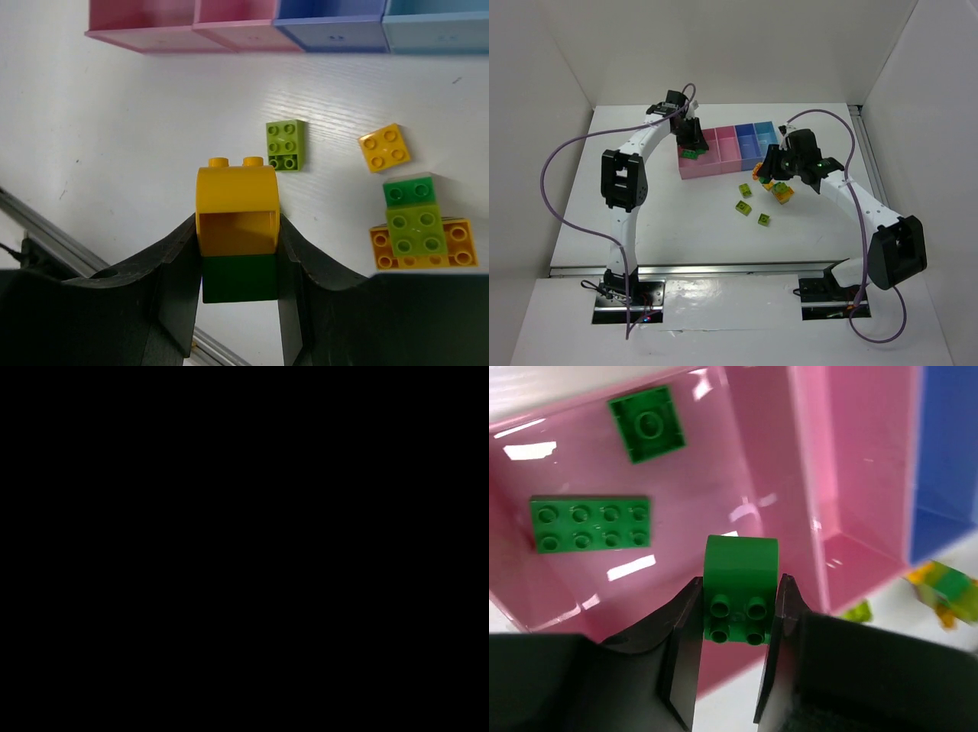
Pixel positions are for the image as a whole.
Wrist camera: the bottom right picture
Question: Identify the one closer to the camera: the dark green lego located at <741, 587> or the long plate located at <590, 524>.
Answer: The dark green lego, by the look of it.

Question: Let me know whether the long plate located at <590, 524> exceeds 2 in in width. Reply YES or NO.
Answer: NO

